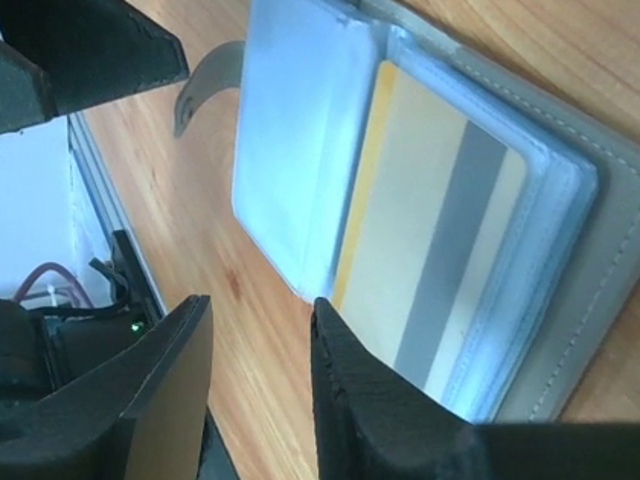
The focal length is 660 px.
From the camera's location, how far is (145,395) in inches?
3.44

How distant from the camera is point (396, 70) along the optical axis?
0.526ft

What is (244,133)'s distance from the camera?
23.1cm

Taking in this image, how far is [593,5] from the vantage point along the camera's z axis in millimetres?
122

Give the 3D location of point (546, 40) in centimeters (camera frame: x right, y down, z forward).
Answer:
(4.5, -4.0, 13.3)

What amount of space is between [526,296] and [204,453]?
1.066 feet

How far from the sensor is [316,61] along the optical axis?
18.4cm

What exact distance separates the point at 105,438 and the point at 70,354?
1.273 ft

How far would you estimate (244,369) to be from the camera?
1.075 ft

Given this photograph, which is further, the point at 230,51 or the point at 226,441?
the point at 226,441

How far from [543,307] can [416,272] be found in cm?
3.7

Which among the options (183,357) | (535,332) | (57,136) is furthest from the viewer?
(57,136)

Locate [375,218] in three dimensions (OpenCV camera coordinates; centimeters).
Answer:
(1.5, -0.6, 18.0)

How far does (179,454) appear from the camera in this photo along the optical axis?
10.5 cm

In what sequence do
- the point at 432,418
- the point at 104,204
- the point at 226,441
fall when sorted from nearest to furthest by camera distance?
the point at 432,418, the point at 226,441, the point at 104,204

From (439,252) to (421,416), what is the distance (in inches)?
3.16

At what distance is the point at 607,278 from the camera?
0.422 ft

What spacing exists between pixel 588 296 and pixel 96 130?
19.71 inches

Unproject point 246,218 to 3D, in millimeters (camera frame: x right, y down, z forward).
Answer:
(-28, -8, 244)

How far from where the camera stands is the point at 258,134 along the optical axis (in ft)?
0.726

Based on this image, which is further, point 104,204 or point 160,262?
point 104,204

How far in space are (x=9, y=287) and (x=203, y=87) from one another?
0.572m

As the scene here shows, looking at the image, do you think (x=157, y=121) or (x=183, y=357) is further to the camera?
(x=157, y=121)
